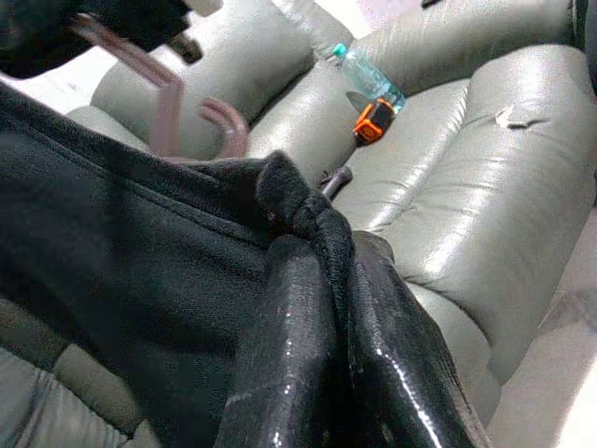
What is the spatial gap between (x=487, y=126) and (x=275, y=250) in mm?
756

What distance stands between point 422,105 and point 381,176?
0.823 ft

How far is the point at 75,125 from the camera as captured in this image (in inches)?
4.37

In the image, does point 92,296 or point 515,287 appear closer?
point 92,296

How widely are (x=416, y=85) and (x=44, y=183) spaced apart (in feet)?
3.37

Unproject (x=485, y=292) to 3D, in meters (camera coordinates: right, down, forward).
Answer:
(0.269, 0.101, 0.551)

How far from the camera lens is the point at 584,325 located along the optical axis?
764 millimetres

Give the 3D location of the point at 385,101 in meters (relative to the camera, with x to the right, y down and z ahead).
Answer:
(0.220, -0.324, 0.992)

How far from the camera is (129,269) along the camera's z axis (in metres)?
0.11

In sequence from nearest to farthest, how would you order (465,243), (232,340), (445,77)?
(232,340) → (465,243) → (445,77)

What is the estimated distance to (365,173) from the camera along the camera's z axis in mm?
897

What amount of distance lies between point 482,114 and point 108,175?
0.80 m

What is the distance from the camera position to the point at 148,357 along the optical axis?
109 mm

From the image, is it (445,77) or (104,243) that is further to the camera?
(445,77)

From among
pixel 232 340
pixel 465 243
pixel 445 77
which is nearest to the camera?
pixel 232 340

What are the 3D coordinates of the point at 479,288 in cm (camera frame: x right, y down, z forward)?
(26.0, 9.5, 54.9)

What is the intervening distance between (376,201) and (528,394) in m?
0.49

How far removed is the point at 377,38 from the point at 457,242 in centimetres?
71.9

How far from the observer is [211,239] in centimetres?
10.1

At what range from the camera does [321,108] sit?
40.09 inches

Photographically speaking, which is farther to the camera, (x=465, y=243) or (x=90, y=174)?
(x=465, y=243)

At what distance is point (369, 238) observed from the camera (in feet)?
0.27

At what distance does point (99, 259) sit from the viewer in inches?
4.48
